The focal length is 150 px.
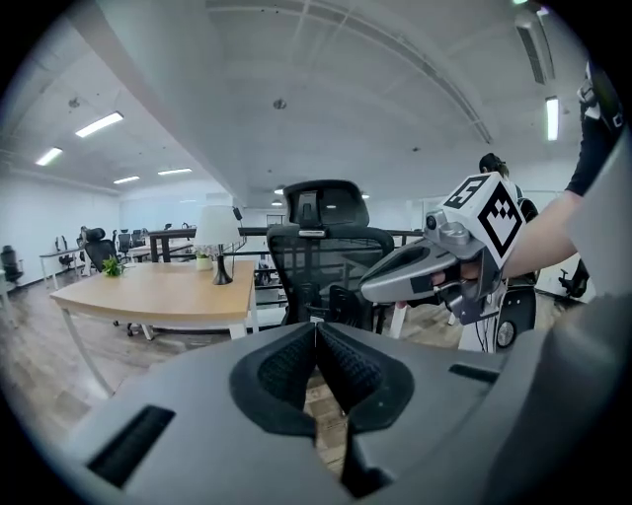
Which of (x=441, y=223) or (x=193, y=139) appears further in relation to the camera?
(x=193, y=139)

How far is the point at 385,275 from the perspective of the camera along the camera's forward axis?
0.543 ft

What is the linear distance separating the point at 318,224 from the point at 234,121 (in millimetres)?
3703

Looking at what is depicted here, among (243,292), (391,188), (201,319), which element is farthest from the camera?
(391,188)

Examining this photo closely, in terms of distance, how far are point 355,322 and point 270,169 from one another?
17.393ft

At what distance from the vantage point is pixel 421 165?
341.6 centimetres

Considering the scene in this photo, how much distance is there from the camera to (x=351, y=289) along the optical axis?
1.785ft

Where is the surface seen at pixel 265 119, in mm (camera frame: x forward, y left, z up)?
(2472, 1055, 2823)

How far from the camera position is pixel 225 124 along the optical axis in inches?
79.80

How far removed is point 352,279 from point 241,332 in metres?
0.436

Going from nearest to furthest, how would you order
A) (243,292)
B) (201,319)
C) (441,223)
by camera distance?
(441,223)
(201,319)
(243,292)

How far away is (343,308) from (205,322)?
491 millimetres

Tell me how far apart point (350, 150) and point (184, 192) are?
563.5 cm

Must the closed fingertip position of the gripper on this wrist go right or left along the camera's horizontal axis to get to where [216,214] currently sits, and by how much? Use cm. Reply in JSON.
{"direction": "left", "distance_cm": 42.1}

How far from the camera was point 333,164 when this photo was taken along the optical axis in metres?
4.413

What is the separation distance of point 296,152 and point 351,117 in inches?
70.92

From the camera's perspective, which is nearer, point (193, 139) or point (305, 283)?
point (305, 283)

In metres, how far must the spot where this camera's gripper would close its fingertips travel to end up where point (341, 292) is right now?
0.469

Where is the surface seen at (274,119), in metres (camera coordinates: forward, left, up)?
(2.504, 0.867, 2.826)

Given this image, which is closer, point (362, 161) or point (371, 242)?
point (371, 242)

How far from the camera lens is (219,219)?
562 mm

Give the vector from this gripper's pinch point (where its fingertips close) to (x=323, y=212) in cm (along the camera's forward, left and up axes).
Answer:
(35.3, -2.0, 17.9)

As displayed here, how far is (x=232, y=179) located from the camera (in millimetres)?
3501

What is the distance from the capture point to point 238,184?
13.757ft

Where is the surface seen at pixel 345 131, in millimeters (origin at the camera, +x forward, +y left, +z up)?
(2954, -725, 2876)

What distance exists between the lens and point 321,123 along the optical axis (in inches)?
107.06

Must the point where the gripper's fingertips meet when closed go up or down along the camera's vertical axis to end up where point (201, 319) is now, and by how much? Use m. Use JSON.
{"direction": "down", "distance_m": 0.156}
